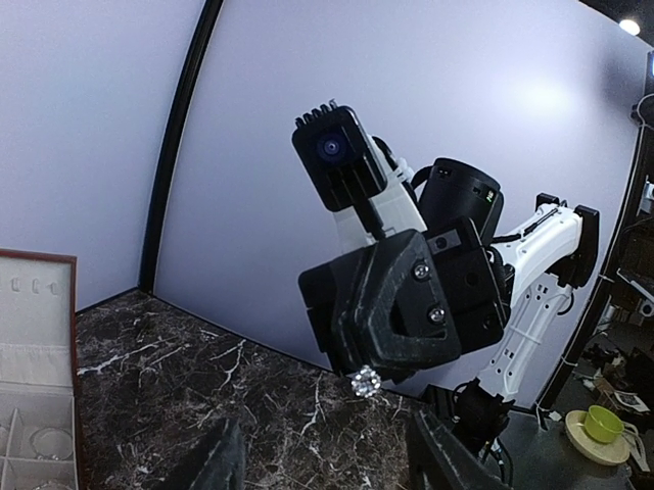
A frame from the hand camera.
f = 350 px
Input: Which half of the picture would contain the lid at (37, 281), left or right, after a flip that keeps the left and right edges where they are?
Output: left
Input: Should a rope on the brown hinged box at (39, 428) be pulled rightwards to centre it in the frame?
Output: yes
